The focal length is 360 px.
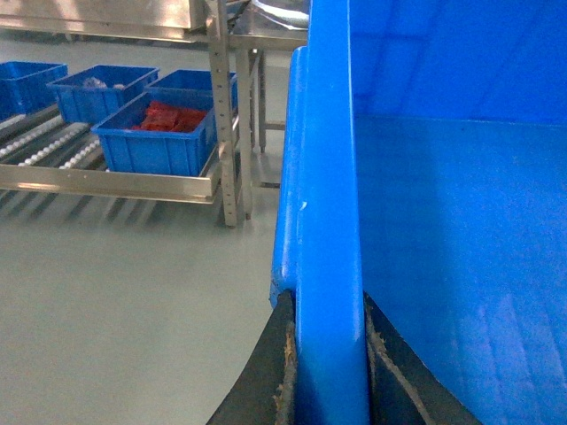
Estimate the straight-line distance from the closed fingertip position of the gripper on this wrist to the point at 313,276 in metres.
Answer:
0.02

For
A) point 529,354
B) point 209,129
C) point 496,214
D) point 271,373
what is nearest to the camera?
point 271,373

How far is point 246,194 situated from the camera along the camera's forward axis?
141.2 cm

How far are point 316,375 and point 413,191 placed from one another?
0.24 metres

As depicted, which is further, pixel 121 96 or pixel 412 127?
pixel 121 96

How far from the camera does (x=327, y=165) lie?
0.324 feet

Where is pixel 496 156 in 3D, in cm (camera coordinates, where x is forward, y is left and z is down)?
(30.2, -17.3, -5.4)

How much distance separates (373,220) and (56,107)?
1.83 m

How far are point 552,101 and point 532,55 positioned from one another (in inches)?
2.37

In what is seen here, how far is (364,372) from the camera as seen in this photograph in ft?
0.24

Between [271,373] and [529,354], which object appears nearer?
[271,373]

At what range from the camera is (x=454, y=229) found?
27.3cm

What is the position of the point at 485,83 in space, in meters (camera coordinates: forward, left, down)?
(0.271, -0.148, -0.104)

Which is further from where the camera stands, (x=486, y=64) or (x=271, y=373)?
(x=486, y=64)

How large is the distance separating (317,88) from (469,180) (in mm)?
227

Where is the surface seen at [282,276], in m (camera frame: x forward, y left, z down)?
(0.093, 0.002, 0.014)

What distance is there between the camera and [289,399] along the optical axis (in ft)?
0.22

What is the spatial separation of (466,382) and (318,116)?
0.20 meters

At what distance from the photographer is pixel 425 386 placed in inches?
2.56

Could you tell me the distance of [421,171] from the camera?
0.29 m

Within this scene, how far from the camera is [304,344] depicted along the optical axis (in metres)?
0.08

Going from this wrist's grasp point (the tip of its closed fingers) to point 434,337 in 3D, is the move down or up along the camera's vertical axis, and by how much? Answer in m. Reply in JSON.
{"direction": "down", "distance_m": 0.054}

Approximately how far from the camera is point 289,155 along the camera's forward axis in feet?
0.40

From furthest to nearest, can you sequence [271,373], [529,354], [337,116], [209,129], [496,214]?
[209,129] > [496,214] > [529,354] > [337,116] > [271,373]

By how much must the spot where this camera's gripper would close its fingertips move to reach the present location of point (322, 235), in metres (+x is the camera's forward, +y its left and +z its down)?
(-0.012, 0.001, -0.019)

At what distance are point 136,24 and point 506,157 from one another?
1055mm

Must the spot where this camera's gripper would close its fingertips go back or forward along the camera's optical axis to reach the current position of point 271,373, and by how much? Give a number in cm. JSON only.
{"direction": "back", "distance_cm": 3.2}
